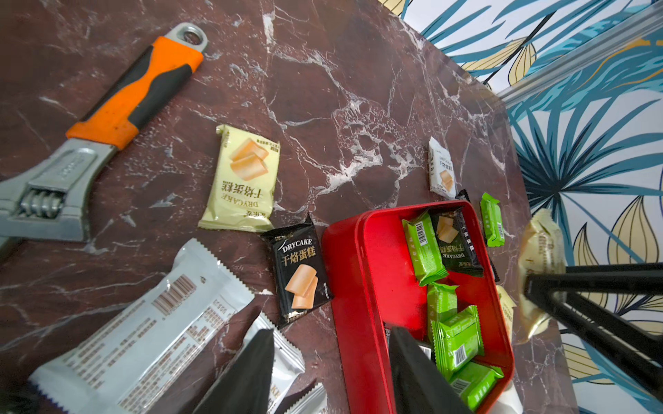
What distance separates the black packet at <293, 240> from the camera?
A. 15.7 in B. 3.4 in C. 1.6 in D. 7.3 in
D
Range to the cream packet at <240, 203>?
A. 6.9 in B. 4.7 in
A
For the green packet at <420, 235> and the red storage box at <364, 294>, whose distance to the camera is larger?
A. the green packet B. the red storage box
A
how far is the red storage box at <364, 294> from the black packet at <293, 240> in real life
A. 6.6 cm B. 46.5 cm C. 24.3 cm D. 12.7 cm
A
